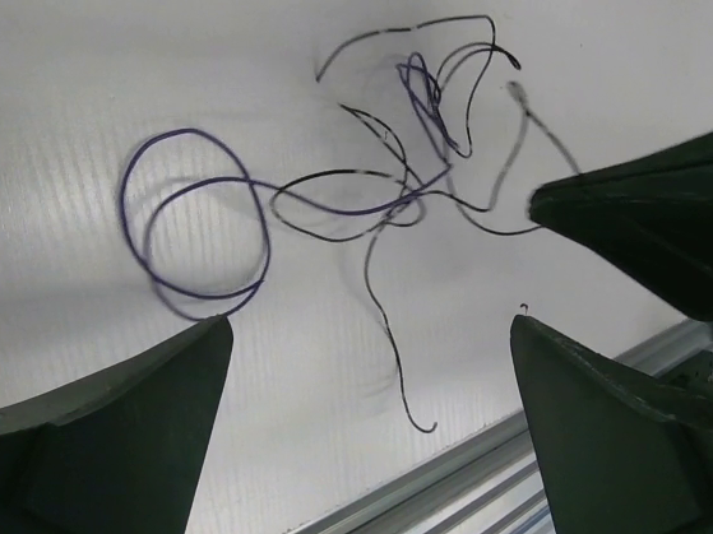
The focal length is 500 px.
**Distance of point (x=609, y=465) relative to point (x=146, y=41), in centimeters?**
20.5 cm.

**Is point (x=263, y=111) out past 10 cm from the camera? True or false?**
True.

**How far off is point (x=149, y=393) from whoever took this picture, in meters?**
0.095 m.

